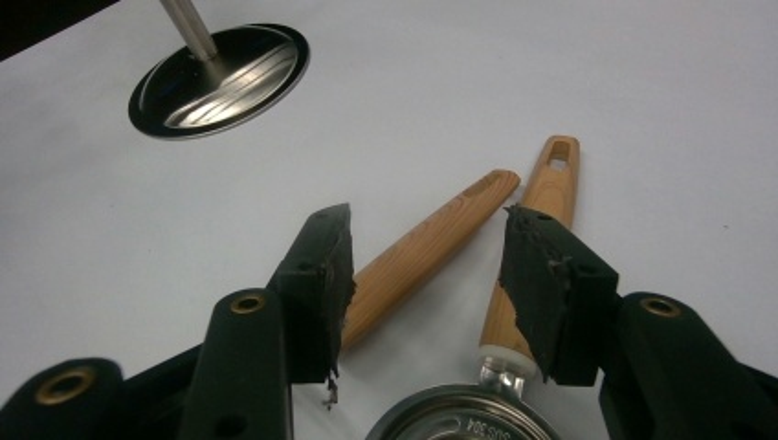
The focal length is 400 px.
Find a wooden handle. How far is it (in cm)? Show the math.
Pixel: (395, 274)
Endpoints: (405, 235), (436, 269)
Size in the image = sqrt((436 - 405)^2 + (269 - 235)^2) = 46 px
True size ≈ 1.9 cm
Depth = focal length * true size / size in the image = 400 * 1.9 / 46 = 16.5 cm
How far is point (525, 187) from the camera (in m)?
0.187
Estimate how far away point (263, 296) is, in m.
0.071
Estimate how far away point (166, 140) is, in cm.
27.9
